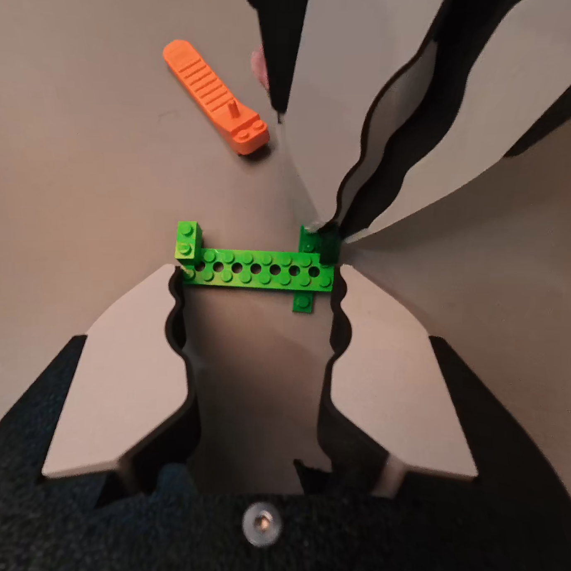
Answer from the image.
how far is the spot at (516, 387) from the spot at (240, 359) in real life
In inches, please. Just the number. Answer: 4.5
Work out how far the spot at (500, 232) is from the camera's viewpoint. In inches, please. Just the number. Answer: 6.3
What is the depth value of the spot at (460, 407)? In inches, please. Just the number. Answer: 2.9
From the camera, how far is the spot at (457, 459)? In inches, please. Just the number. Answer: 2.5
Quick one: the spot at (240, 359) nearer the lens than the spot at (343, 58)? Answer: no
